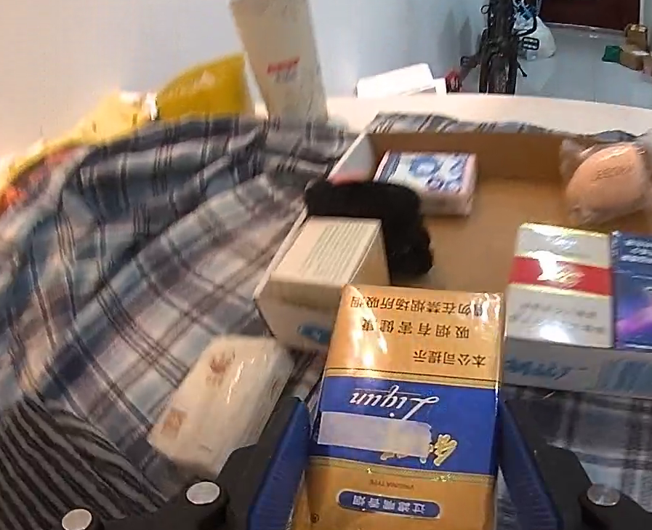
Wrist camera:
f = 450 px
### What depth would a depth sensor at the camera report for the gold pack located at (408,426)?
~100 mm

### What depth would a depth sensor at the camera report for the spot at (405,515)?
~90 mm

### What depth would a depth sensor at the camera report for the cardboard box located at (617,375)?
~163 mm

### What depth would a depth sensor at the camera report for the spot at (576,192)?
~256 mm

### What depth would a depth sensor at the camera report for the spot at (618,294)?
~191 mm

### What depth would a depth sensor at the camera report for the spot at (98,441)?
~210 mm

